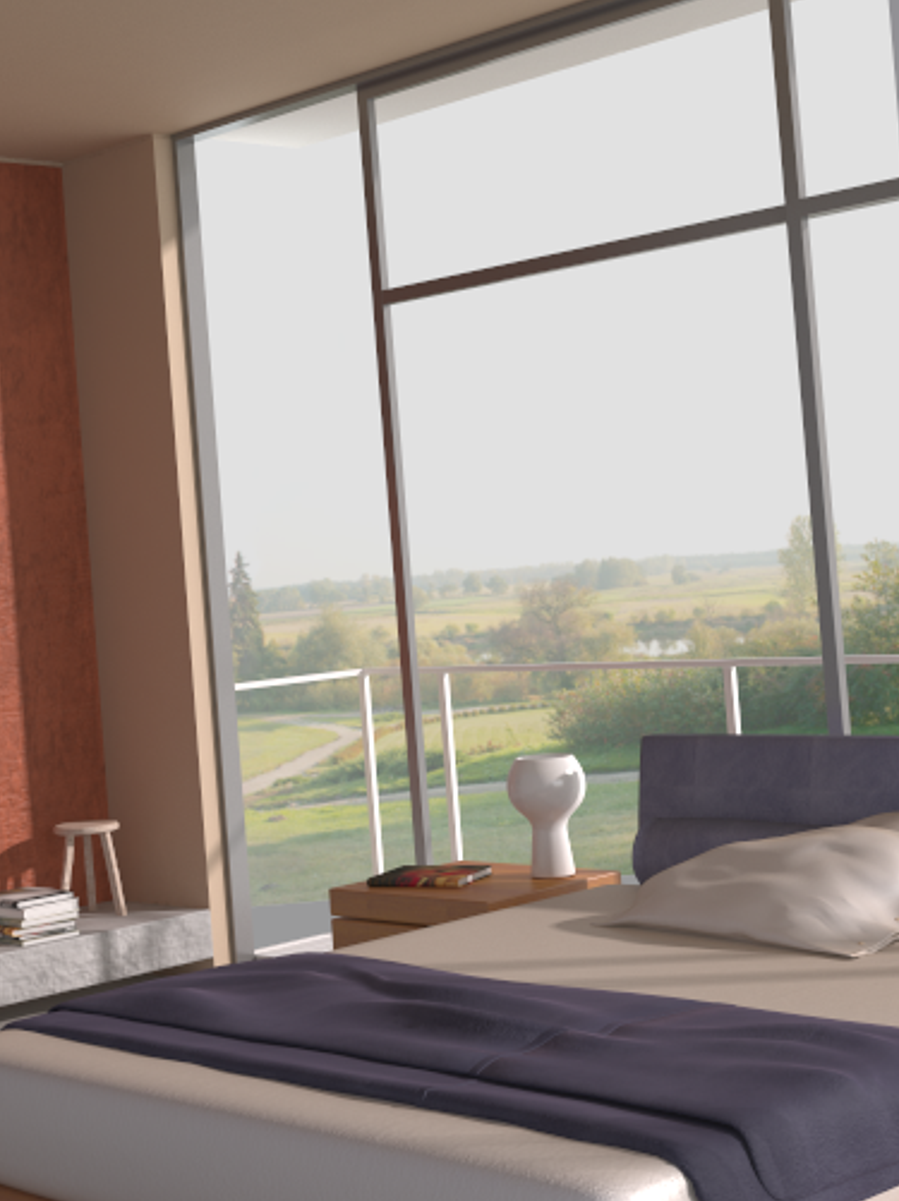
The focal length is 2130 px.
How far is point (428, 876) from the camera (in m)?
6.143
